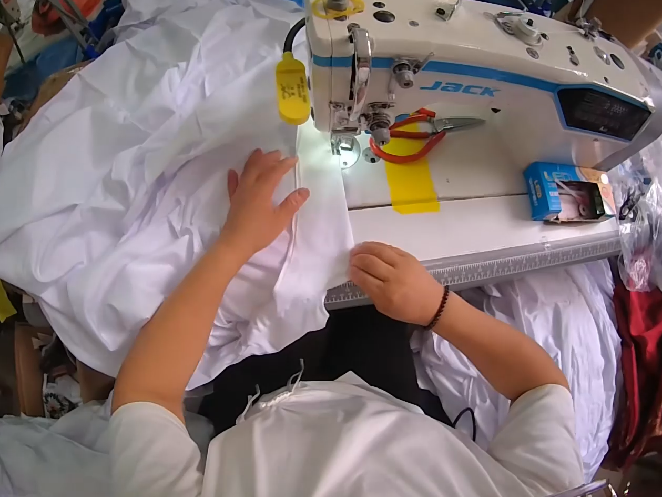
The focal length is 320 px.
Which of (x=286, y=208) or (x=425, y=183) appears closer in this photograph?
(x=286, y=208)

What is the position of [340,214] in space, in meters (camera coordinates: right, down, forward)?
(0.012, -0.043, 0.401)

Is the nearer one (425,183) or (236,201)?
(236,201)

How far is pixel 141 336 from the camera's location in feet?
0.958

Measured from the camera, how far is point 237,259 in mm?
345

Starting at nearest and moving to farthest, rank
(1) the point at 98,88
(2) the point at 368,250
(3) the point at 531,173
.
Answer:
(2) the point at 368,250, (3) the point at 531,173, (1) the point at 98,88

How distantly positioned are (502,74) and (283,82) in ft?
0.634

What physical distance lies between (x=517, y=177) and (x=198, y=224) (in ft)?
1.514

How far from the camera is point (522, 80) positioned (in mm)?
228

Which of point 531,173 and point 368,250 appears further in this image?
point 531,173

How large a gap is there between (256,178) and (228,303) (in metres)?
0.156

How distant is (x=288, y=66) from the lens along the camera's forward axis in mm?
249

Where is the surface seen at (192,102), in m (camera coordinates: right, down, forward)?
(-0.222, -0.236, 0.448)

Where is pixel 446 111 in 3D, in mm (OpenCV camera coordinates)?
(173, -205, 432)

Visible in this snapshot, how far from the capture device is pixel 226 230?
13.74 inches

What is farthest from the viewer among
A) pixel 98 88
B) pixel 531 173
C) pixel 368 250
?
pixel 98 88

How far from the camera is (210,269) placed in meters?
0.329

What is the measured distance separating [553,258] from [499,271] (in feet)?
0.352

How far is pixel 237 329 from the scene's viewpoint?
416 millimetres

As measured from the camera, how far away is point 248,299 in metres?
0.379

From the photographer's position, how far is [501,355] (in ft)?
1.027

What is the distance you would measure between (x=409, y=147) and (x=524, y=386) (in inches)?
13.55

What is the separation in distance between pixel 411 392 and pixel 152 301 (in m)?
0.467
